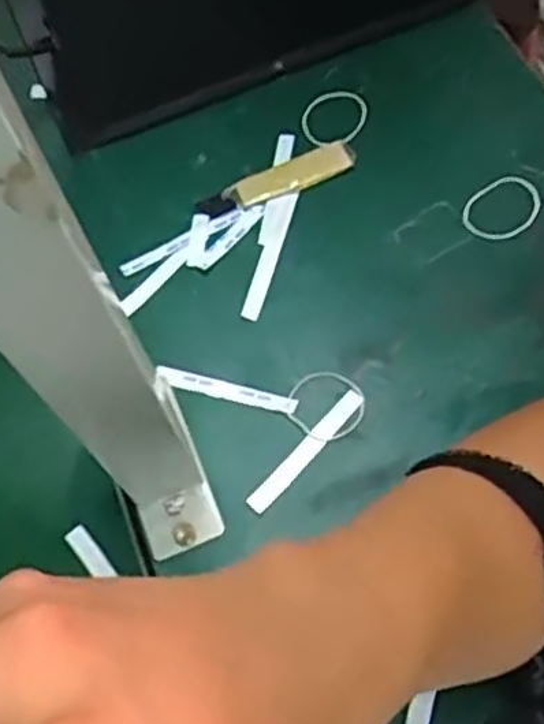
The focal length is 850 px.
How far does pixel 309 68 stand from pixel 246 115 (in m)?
0.060

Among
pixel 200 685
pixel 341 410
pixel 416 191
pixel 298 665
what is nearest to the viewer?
pixel 200 685

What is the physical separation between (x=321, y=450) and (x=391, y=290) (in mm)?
112

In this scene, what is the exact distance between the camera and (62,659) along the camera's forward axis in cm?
18.2

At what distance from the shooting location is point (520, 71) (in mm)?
574

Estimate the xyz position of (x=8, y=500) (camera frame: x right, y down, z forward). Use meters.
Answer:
(-0.155, 0.081, 0.506)

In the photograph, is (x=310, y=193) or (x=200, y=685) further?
(x=310, y=193)

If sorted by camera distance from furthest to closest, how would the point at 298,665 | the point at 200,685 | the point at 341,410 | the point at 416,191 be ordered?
the point at 416,191, the point at 341,410, the point at 298,665, the point at 200,685

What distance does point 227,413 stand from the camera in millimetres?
490

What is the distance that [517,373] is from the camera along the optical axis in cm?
49.3

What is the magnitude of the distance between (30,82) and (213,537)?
1.148ft

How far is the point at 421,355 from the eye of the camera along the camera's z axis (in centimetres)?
49.9

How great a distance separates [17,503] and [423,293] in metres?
0.272

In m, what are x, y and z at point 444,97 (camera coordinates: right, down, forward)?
(0.118, -0.180, 0.568)

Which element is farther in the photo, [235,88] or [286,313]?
[235,88]

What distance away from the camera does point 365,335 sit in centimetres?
50.7

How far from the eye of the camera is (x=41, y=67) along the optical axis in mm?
587

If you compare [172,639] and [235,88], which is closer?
[172,639]

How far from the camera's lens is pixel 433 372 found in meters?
0.494

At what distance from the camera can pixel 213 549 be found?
1.507 ft

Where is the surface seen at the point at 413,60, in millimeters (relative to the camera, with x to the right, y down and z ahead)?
(101, -215, 593)

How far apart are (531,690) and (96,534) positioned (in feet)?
0.797

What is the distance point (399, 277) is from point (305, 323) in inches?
2.72
